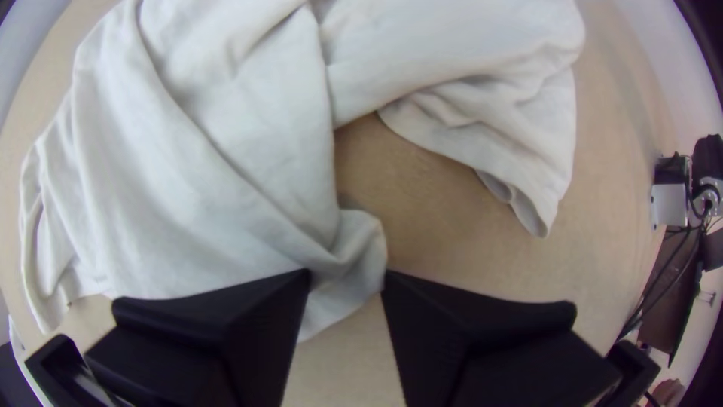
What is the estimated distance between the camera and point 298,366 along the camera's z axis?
11.7 centimetres

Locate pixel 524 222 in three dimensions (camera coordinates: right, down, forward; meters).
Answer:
(0.099, 0.008, 0.117)

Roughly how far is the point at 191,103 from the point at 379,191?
95 mm

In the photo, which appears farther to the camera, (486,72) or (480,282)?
(480,282)

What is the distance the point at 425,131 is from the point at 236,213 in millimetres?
90

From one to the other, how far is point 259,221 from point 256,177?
0.059 feet

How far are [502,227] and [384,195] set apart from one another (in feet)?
0.220

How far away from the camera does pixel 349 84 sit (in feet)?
0.309

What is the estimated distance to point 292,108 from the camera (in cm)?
9.5

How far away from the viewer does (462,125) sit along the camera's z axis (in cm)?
10.8

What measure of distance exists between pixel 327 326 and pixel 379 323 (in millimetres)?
25

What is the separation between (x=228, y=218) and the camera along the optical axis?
0.330ft

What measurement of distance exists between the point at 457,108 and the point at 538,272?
10.8 cm

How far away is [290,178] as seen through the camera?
102mm

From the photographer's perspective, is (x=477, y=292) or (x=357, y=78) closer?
(x=357, y=78)

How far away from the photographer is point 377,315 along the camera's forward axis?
0.384ft

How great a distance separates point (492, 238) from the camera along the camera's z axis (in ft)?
0.386

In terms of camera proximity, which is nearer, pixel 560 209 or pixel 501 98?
pixel 501 98

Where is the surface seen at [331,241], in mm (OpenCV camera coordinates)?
(-5, 14, 109)

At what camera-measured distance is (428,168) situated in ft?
0.376

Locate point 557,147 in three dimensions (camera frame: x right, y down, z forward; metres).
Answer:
(0.116, -0.033, 0.102)
